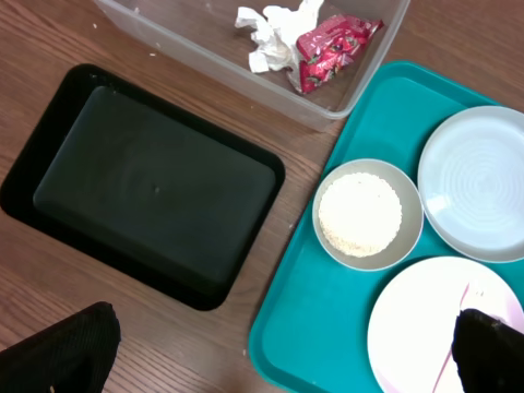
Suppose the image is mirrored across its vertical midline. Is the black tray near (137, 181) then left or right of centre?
right
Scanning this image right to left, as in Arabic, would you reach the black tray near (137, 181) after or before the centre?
after
